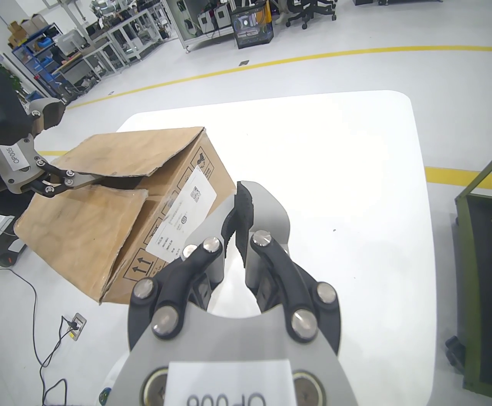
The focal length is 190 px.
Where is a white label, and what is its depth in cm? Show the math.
Position in the image: (180, 215)
Edge pixels: (160, 258), (207, 179)
Span in the image = sqrt((207 - 160)^2 + (258 - 179)^2) = 92 px
Physical span ≈ 12.9 cm
Distance from the camera = focal length * physical span / span in the image = 190 * 12.9 / 92 = 26.6 cm
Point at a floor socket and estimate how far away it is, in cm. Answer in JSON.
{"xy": [76, 319], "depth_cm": 103.0}
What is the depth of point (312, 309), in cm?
6.0
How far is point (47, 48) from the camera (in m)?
3.767
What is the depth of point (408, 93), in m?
1.175
